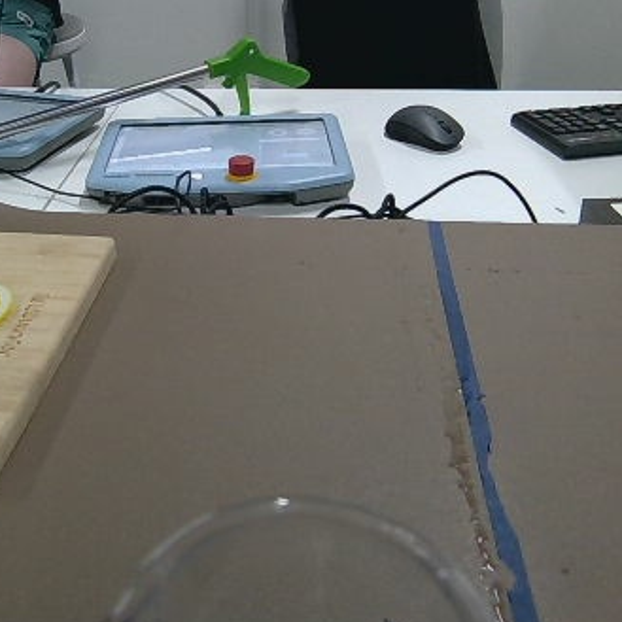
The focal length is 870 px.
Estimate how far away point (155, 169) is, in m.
0.999
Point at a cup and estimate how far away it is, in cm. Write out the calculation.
Location: (303, 579)
Opposite edges: (133, 580), (471, 580)
Apparent span = 471 − 133 = 338 px
Actual span ≈ 14.2 cm
Depth = focal length × actual span / apparent span = 870 × 14.2 / 338 = 36.6 cm
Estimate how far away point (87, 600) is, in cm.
36.1
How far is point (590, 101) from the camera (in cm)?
124.9
